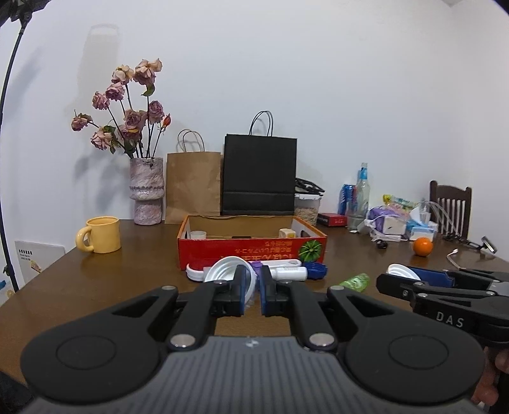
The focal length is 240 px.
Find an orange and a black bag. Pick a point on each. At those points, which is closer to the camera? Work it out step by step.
Orange: pixel (423, 246), depth: about 56.4 cm
Black bag: pixel (258, 166), depth: about 80.8 cm
Compare the depths: 56.4 < 80.8
Answer: orange
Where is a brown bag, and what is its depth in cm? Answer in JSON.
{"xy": [193, 174], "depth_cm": 83.0}
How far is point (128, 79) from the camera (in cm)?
60.0
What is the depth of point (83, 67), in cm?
71.4
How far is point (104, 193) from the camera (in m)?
0.852
